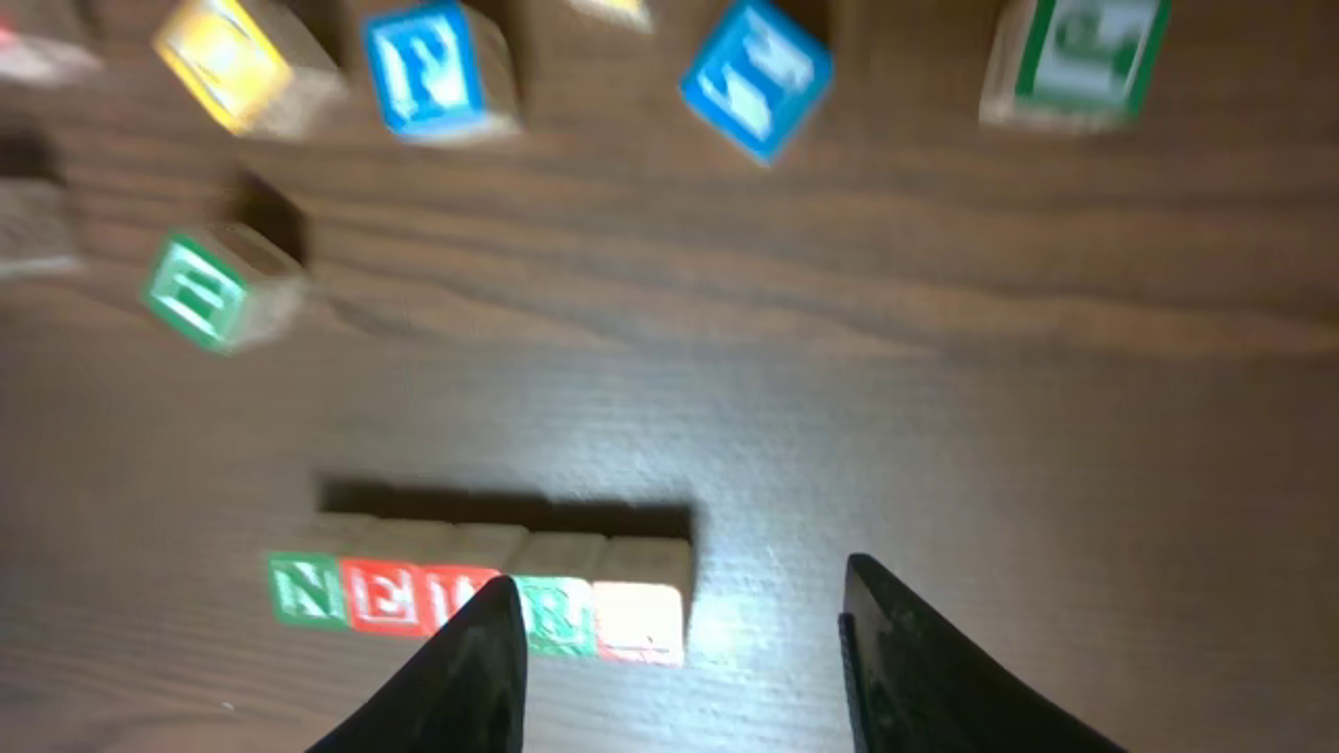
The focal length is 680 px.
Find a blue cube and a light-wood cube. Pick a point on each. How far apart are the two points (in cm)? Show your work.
Blue cube: at (760, 74), depth ≈ 17.5 cm
Light-wood cube: at (224, 291), depth ≈ 21.5 cm
Offset across the image ≈ 17.3 cm
Depth offset = 21.5 − 17.5 = 4.0 cm
Total distance = √(offset across the image² + depth offset²) = √(17.3² + 4.0²) = 17.8 cm
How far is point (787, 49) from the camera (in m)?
0.172
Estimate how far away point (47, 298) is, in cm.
26.2
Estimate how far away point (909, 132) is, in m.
0.200
